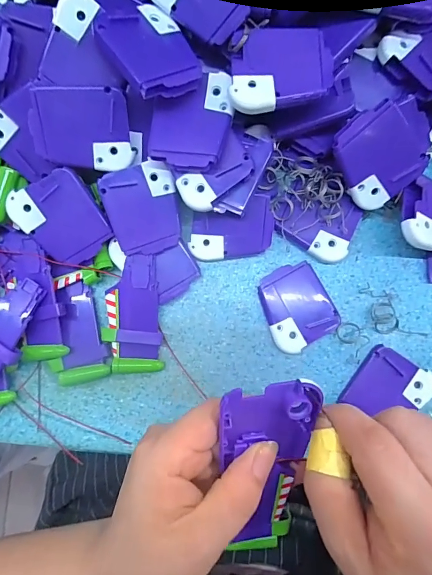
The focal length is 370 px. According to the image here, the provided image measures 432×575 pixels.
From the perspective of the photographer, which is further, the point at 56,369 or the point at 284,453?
the point at 56,369

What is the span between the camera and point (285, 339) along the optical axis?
280mm

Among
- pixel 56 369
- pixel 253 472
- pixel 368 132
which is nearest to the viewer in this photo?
pixel 253 472

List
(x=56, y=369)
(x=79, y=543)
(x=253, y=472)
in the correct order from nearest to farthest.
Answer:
(x=253, y=472) < (x=79, y=543) < (x=56, y=369)

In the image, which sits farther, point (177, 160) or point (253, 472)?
point (177, 160)

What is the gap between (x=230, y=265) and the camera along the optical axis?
0.289 m

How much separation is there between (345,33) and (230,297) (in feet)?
0.626

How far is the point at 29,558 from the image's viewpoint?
0.219 meters

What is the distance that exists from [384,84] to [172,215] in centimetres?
17.5

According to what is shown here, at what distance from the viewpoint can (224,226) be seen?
27.5 centimetres

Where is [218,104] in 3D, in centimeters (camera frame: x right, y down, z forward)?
(0.2, -11.6, 23.2)

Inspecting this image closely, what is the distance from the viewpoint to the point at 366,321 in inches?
11.17

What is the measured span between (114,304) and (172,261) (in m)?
0.054

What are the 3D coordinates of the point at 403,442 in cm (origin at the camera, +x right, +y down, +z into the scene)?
(8.2, 6.8, 16.0)

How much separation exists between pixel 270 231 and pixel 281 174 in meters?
0.044

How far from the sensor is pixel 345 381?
0.924 ft

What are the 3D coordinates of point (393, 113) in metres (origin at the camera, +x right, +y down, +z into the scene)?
(0.113, -0.111, 0.234)

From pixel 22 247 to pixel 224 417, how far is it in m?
0.194

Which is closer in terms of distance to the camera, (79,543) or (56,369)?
(79,543)

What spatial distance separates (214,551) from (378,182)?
24.3 centimetres

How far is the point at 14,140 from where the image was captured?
0.809 feet

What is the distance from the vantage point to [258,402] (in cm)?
18.5

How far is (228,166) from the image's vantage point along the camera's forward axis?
0.241 meters
